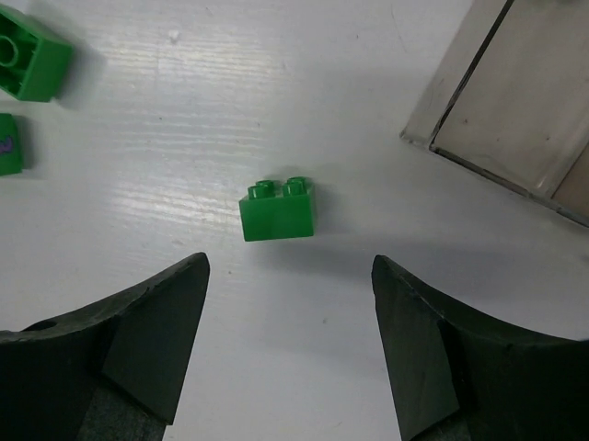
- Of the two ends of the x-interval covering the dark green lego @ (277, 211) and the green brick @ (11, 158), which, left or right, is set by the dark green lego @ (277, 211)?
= right
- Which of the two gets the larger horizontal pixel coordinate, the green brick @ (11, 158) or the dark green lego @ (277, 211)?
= the dark green lego
